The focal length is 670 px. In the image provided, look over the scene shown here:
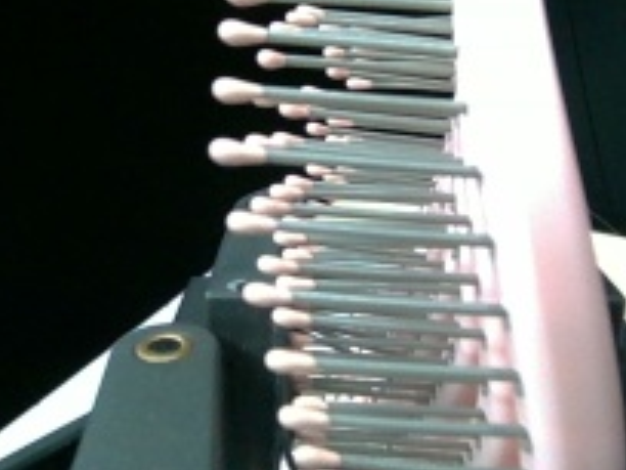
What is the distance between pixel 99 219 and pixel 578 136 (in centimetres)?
92.6

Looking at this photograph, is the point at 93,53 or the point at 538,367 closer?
the point at 538,367

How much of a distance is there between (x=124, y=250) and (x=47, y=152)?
0.672 ft

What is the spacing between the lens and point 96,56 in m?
1.020

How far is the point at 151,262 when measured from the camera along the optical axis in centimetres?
114.6

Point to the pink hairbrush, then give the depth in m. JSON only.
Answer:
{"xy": [526, 284], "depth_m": 0.063}

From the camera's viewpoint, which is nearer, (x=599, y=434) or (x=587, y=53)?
(x=599, y=434)

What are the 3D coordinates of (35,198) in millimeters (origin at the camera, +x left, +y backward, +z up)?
(421, -1013, 57)

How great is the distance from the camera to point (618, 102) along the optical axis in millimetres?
1249

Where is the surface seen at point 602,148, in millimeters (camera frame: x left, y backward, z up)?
(-579, -1316, 172)

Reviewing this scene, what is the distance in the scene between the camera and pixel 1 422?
105.3 cm

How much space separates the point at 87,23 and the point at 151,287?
1.460 feet

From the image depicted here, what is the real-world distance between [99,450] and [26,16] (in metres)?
1.022

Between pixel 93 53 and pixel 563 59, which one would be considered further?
pixel 563 59

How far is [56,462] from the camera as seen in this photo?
69 mm

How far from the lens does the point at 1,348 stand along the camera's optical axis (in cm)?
102.9

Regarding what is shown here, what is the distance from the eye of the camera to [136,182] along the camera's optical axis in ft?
3.615

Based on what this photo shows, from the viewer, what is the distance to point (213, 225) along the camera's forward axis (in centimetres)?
120.3
